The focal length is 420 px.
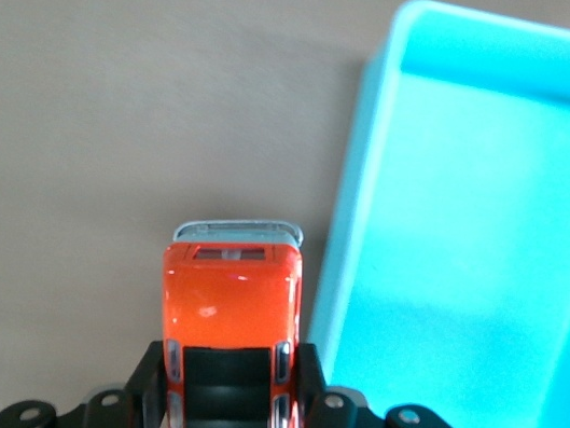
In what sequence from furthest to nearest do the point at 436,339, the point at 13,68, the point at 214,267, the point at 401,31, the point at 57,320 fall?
1. the point at 436,339
2. the point at 57,320
3. the point at 13,68
4. the point at 401,31
5. the point at 214,267

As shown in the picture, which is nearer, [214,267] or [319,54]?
[214,267]

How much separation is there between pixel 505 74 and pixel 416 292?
183mm

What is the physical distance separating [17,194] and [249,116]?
198 millimetres

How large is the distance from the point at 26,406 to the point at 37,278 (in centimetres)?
26.8

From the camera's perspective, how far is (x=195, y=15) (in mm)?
314

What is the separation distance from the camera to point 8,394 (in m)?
0.349

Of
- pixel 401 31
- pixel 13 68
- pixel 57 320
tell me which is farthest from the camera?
pixel 57 320

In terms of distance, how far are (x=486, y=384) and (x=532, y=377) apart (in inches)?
1.62

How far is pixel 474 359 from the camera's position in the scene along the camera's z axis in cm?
37.2

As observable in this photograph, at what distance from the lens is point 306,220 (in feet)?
1.130

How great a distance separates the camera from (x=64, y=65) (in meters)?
0.312

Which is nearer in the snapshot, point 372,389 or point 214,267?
point 214,267

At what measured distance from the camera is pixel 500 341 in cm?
37.0

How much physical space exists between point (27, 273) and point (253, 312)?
0.943ft

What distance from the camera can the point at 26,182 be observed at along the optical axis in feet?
1.061

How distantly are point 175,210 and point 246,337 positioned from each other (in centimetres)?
22.0

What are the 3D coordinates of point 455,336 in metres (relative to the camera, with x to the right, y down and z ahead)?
(0.147, 0.107, 0.368)

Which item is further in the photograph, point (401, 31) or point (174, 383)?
point (401, 31)

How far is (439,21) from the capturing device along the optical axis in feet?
0.815

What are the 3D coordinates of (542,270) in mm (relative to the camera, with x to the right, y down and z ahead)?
(219, 48, 363)

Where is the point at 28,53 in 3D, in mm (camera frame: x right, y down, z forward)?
(-198, -124, 309)

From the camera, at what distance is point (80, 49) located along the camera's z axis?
312 millimetres
